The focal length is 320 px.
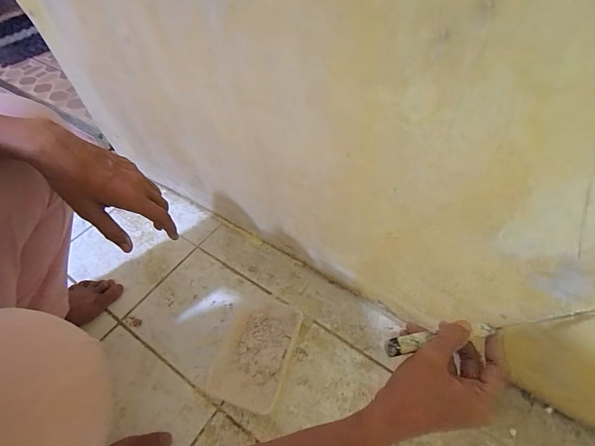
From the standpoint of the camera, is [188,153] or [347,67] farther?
[188,153]

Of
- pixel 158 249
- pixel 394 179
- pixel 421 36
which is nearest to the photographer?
pixel 421 36

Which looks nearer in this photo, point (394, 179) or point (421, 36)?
point (421, 36)

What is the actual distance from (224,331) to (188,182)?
330mm

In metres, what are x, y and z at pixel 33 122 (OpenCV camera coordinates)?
(-0.254, -0.096, 0.306)

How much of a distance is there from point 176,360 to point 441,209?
0.483 m

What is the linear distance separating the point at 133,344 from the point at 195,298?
126 mm

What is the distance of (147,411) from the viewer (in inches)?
19.54

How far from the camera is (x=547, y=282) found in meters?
0.334

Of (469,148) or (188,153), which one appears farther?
(188,153)

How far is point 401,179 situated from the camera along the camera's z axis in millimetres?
350

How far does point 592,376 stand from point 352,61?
1.543 ft

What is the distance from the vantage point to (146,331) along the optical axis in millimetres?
573

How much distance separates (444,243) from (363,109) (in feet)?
0.621

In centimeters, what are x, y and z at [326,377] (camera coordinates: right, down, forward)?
(4.7, 25.4, 52.3)

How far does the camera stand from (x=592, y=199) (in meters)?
0.252

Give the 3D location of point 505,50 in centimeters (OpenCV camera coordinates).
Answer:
(14.5, -12.0, 22.2)

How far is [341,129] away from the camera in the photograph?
347 mm

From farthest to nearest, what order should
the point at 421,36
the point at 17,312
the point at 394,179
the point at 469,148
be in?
1. the point at 394,179
2. the point at 469,148
3. the point at 421,36
4. the point at 17,312

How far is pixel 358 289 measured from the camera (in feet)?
1.933

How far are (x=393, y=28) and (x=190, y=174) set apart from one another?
510 millimetres

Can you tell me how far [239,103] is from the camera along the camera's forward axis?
1.364ft

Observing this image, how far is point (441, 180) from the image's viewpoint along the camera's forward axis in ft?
1.057
